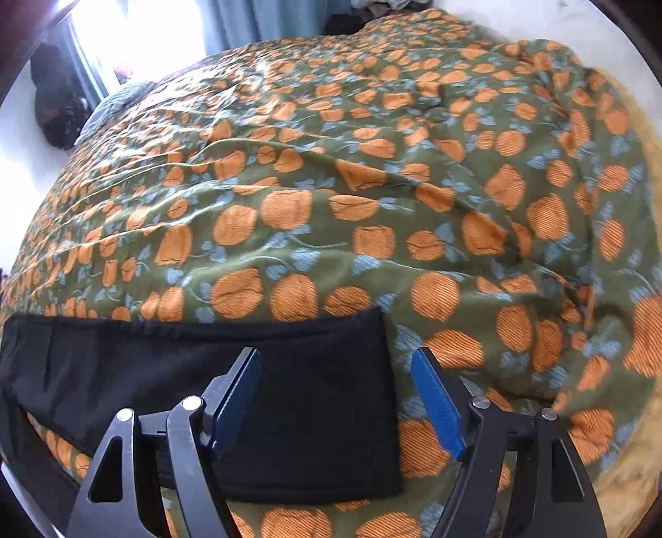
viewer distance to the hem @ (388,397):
154 mm.
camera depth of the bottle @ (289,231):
No bottle in view.
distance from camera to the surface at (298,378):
167 mm.
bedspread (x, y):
(372,186)
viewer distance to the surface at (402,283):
185 mm.
